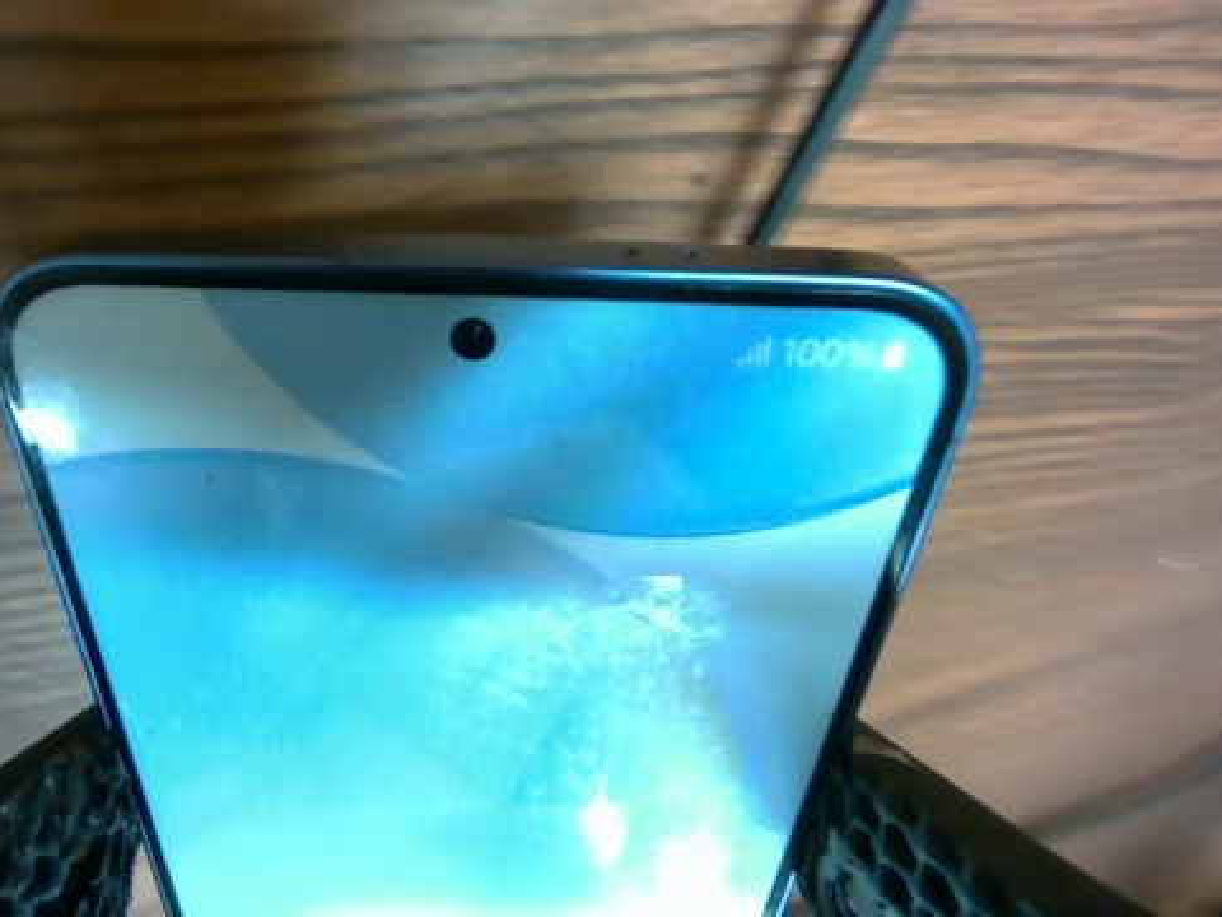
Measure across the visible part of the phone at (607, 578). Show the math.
True span ≈ 7.6 cm
Edges: (59, 578), (905, 578)
Span in the image = 905 - 59 = 846 px
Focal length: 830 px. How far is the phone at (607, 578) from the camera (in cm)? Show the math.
Distance = focal length × true span / span in the image = 830 × 7.6 / 846 = 7.5 cm
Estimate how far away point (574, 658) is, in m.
0.078
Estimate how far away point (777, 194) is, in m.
0.120
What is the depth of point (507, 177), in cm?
11.1
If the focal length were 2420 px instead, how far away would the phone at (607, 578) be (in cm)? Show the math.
Distance = focal length × true span / span in the image = 2420 × 7.6 / 846 = 21.7 cm
